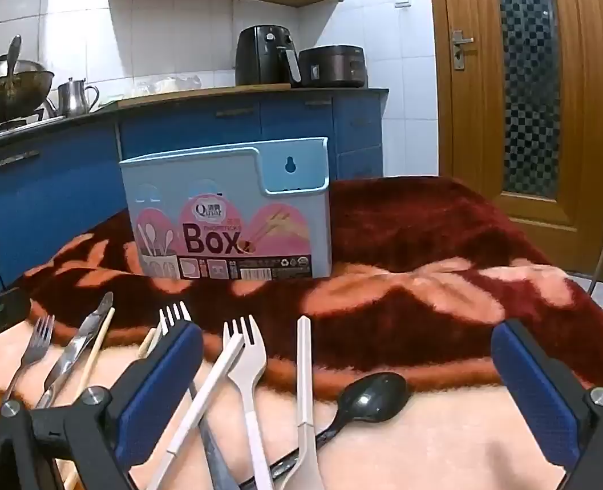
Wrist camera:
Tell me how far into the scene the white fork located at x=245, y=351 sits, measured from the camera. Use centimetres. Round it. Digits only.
20
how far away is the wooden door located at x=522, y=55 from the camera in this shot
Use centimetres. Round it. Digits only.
105
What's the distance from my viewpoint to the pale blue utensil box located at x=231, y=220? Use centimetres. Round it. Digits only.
28
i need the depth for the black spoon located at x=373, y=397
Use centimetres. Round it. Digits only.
15
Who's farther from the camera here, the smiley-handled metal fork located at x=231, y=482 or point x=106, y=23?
point x=106, y=23
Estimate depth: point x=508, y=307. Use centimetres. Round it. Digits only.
20
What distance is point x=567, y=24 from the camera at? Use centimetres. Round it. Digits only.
86
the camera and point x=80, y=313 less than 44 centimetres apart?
Yes
